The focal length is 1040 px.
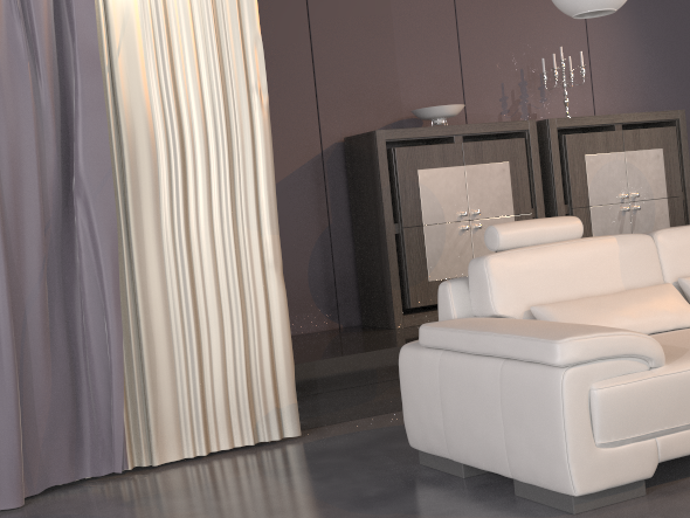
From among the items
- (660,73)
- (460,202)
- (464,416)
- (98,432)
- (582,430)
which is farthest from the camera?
(660,73)

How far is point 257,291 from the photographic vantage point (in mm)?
4404

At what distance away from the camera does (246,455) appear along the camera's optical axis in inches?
169

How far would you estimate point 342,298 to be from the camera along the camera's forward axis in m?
5.91

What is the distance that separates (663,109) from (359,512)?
4.64 meters

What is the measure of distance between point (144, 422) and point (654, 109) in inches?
172

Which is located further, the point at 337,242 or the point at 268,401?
the point at 337,242

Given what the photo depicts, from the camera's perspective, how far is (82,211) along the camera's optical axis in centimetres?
393

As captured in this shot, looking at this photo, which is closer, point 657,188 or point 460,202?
point 460,202

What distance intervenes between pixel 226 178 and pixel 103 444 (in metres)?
1.20

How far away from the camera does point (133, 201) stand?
13.6ft

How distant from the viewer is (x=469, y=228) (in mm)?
5824

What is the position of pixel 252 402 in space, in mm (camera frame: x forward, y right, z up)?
(4397, -396, -611)

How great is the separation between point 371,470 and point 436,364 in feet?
1.68

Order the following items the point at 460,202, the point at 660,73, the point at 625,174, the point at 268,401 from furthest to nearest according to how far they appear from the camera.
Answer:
the point at 660,73, the point at 625,174, the point at 460,202, the point at 268,401

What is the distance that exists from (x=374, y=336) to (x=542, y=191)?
1436 millimetres

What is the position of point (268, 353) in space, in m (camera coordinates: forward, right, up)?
(4.42, -0.33, -0.40)

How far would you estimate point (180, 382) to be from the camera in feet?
13.9

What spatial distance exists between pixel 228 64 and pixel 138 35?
1.34 feet

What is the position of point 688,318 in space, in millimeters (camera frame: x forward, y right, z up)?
(3947, 1271, -220)

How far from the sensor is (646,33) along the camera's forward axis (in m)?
7.00

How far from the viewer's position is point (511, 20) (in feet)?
21.3

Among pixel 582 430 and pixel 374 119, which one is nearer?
pixel 582 430
